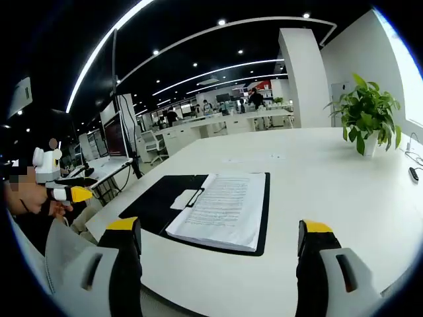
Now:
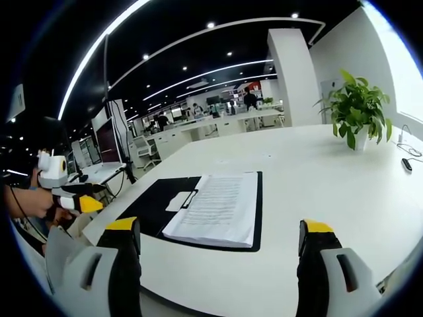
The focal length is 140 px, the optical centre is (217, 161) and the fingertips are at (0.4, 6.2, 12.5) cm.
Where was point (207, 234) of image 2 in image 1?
[211, 235]
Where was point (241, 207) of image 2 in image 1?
[247, 208]
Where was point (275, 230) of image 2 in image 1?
[280, 234]
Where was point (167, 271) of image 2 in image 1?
[168, 271]
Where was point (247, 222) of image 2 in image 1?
[252, 225]
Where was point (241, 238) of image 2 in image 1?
[245, 242]
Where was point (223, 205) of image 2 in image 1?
[229, 206]
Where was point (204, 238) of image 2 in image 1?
[208, 239]
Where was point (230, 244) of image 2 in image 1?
[234, 247]
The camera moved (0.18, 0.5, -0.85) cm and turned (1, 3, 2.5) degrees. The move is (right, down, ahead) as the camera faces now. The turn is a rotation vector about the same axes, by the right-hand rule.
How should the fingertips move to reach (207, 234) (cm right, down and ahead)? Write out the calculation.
In image 1: (211, 235)
Lens distortion: small
Without the rotation = (211, 235) rotated by (-1, -3, -2.5) degrees = (207, 239)
Parallax in y = 239 - 234 = 5 px, too small to triangulate
Depth ≈ 27.3 cm
Right of the camera ≈ -2.0 cm
Down from the camera ≈ 15.8 cm
Offset = (right, down, depth) - fingertips = (-2.0, 15.8, 27.3) - (0.4, 6.2, 12.5) = (-2.4, 9.6, 14.8) cm
Between the fingers? no
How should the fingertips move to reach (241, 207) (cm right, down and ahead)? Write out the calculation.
In image 1: (247, 208)
Lens distortion: small
Without the rotation = (247, 208) rotated by (-1, -3, -2.5) degrees = (242, 209)
Parallax in y = 209 - 207 = 2 px, too small to triangulate
Depth ≈ 33.1 cm
Right of the camera ≈ 6.1 cm
Down from the camera ≈ 11.4 cm
Offset = (right, down, depth) - fingertips = (6.1, 11.4, 33.1) - (0.4, 6.2, 12.5) = (5.7, 5.2, 20.6) cm
Between the fingers? no
